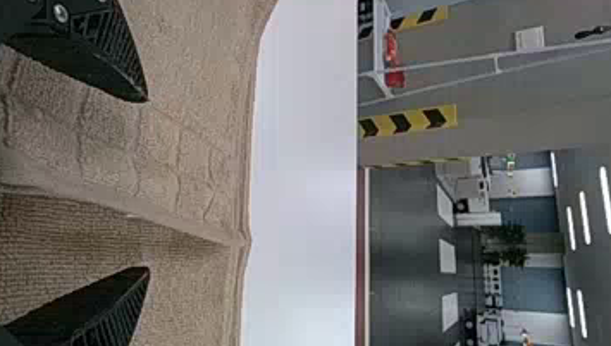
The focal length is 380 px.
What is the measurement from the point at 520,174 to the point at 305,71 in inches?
532.56

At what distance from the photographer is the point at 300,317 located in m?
0.365

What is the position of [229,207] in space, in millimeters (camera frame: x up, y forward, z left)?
(-26, 274, 56)

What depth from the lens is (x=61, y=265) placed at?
168 millimetres

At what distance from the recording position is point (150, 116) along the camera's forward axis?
0.720 ft

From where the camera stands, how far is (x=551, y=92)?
1836 millimetres

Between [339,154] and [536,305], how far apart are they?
13.513m

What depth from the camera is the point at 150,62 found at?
0.224m

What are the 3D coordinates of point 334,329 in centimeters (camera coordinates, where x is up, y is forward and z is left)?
(-18.3, 43.1, -3.3)

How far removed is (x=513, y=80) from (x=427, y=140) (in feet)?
1.967

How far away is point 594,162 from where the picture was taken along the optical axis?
7.453 metres

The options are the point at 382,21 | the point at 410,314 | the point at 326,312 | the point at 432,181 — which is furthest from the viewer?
the point at 432,181

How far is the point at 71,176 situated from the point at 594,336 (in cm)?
1130.5

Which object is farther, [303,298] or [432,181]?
[432,181]

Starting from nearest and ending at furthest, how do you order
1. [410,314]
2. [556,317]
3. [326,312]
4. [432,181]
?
[326,312], [410,314], [432,181], [556,317]

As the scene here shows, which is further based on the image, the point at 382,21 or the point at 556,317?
the point at 556,317

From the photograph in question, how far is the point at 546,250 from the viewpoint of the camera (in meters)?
11.594

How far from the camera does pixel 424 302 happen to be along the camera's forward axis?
15.916ft

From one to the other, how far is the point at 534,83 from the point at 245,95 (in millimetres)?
1990

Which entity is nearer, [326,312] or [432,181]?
[326,312]

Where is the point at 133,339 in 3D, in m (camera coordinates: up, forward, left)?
(-0.091, 0.196, 0.094)

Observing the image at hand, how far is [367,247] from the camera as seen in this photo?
122.17 inches

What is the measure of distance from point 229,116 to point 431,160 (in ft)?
8.739
